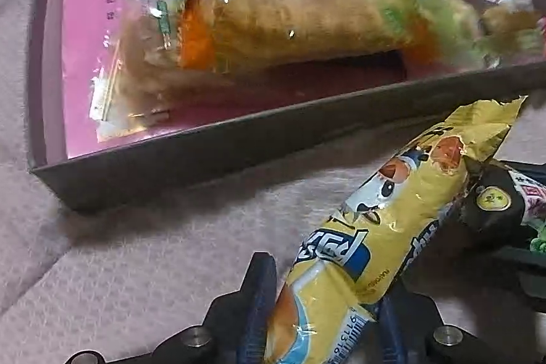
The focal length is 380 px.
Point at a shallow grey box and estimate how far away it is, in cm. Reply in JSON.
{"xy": [133, 170], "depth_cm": 11.0}
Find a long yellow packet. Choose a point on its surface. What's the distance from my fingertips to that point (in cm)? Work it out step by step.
Where the fingertips would meet: at (325, 265), depth ≈ 13.1 cm
Long yellow packet: at (346, 266), depth ≈ 9.6 cm
Ahead = object depth - fingertip depth = 9.6 - 13.1 = -3.5 cm
Right of the fingertips ≈ 0.5 cm
Down from the fingertips ≈ -0.9 cm
Straight-line distance = √(ahead² + right² + down²) = √((-3.5)² + 0.5² + (-0.9)²) = 3.6 cm
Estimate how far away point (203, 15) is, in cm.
10.0
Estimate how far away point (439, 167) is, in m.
0.095
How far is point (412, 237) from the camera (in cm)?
9.6
